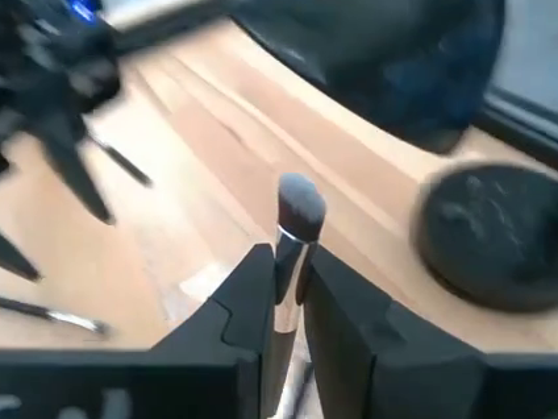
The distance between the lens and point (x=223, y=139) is 46.0 cm.
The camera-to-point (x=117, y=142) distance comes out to 47.1 cm.
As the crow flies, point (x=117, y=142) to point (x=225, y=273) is 22.8 cm.
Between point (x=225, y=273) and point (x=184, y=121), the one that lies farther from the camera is point (x=184, y=121).
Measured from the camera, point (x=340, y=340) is 7.7 cm away.
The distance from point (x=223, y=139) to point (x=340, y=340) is 40.2 cm.
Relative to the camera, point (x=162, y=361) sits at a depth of 3.4 cm.
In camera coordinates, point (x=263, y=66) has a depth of 55.1 cm.
